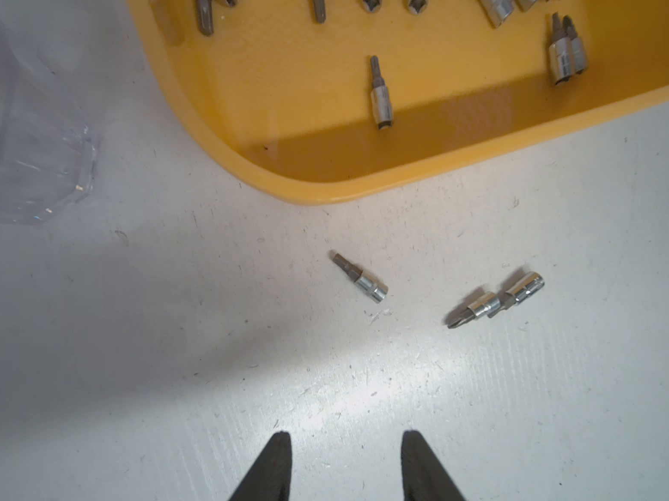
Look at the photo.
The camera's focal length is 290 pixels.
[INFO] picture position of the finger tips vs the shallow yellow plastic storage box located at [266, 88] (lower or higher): lower
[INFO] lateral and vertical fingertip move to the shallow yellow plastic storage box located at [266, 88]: 1.1 inches left and 3.9 inches up
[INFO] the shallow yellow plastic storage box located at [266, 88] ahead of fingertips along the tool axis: 4.5 inches
